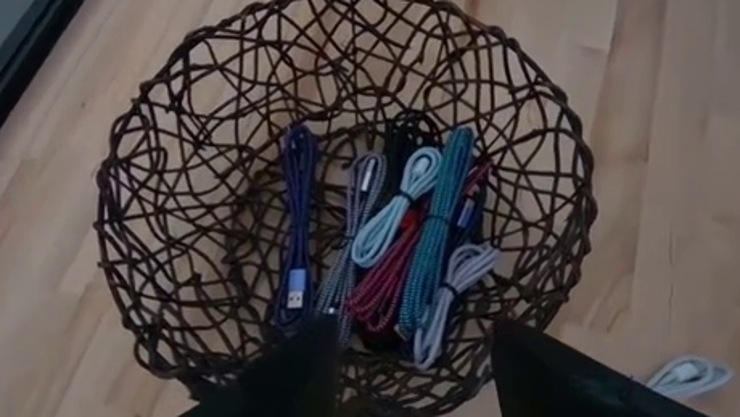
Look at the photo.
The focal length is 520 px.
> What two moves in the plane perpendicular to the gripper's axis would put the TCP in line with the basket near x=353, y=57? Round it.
It's 3 cm to the left and 6 cm up.
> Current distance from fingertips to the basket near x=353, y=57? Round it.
Distance is 37 cm.
